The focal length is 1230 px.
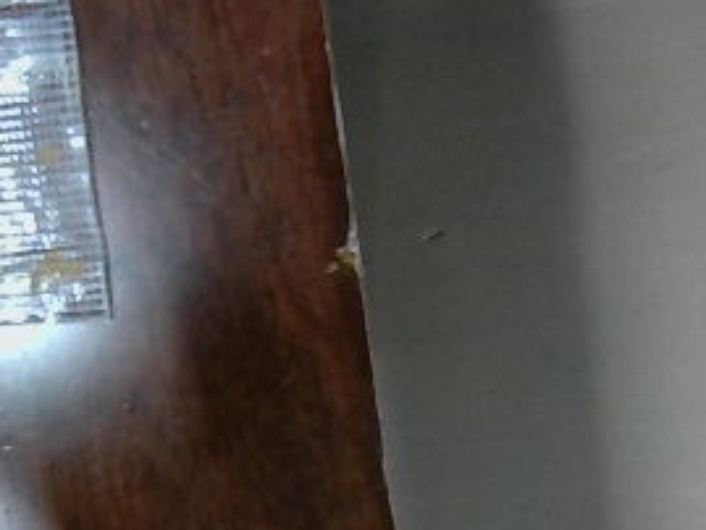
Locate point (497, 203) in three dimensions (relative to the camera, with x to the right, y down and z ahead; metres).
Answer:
(0.048, -0.020, 0.414)

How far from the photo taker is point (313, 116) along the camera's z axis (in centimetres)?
20.7

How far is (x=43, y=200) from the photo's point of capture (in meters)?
0.209

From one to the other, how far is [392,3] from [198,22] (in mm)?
204

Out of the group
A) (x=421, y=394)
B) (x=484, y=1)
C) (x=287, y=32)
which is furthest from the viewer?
(x=421, y=394)

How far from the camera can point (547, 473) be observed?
435mm

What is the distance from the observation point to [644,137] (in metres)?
0.410

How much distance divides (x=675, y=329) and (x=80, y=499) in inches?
10.27

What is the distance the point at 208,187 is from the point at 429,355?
226 millimetres

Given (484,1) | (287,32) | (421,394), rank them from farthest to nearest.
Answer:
(421,394), (484,1), (287,32)

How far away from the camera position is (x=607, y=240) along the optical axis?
0.418 metres

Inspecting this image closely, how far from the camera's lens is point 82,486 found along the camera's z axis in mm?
219

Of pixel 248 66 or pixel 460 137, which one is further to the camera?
pixel 460 137

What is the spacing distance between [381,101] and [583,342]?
108 mm

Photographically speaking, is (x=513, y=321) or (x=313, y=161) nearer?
(x=313, y=161)

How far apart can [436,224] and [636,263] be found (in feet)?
0.226

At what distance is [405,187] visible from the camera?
0.413 meters

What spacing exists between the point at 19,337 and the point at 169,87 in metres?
0.051

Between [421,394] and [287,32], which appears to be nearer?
[287,32]

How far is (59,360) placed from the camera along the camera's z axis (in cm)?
21.5

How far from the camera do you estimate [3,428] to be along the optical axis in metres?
0.217

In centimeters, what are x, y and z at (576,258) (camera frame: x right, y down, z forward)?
(7.5, -0.2, 41.9)

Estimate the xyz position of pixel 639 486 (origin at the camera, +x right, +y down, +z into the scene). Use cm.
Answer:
(10.2, 7.9, 43.7)
